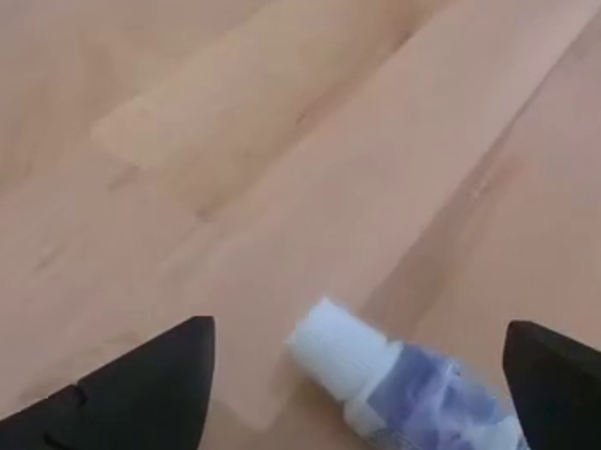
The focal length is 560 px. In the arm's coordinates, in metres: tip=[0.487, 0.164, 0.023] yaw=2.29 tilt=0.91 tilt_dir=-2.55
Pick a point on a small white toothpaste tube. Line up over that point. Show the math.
Small white toothpaste tube: pixel (435, 421)
Spot straight below the gripper: (354, 363)
Gap right in the image: about 0.016 m
Gap up in the image: about -0.012 m
Image right, in the arm's axes = (cos(yaw), sin(yaw)) = (cos(2.29), sin(2.29)) = (-0.659, 0.752)
Image up, in the arm's axes = (-sin(yaw), cos(yaw)) = (-0.752, -0.659)
Move = gap right * image right + gap up * image up = 0.016 * (-0.659, 0.752) + (-0.012) * (-0.752, -0.659) = (-0.002, 0.020) m
New position = tip + move = (0.487, 0.164) + (-0.002, 0.020) = (0.485, 0.184) m
Distance to move = sqrt((-0.002)^2 + 0.020^2) = 0.02010 m
Lined up already (within 0.02 m)? 0.02010 >= 0.02, so no
